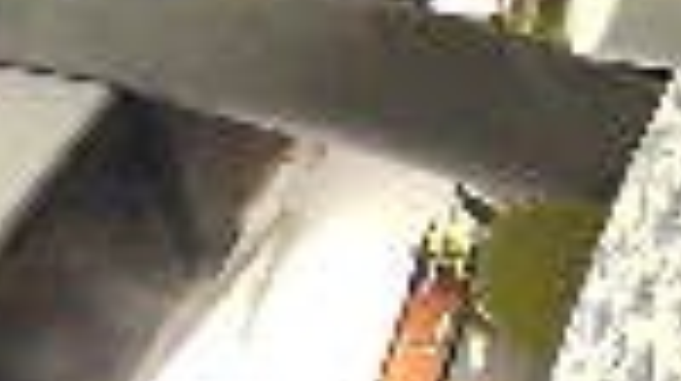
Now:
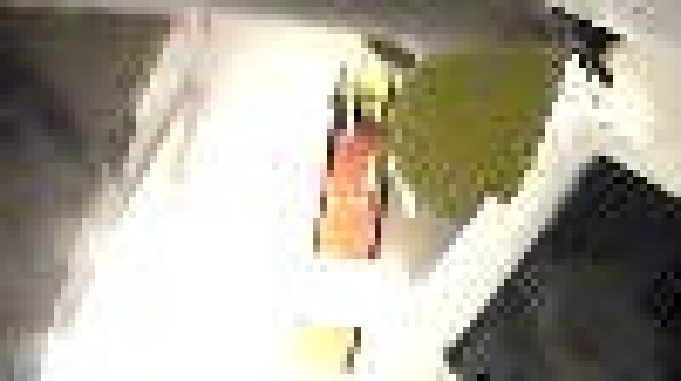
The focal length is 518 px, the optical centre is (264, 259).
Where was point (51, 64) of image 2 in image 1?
[188, 165]
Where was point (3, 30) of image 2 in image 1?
[160, 124]
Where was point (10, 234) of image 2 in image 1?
[112, 304]
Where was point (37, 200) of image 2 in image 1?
[141, 282]
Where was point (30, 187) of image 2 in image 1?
[139, 268]
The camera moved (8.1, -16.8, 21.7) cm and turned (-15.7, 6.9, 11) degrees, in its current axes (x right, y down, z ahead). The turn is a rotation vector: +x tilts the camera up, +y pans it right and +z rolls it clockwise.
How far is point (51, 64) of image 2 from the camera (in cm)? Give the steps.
Match in image 1: (188, 165)
Lens distortion: too large to triangulate
Depth by eye: about 207.2 cm
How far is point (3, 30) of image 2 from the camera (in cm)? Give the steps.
Match in image 1: (160, 124)
Lens distortion: too large to triangulate
Depth by eye: about 173.5 cm
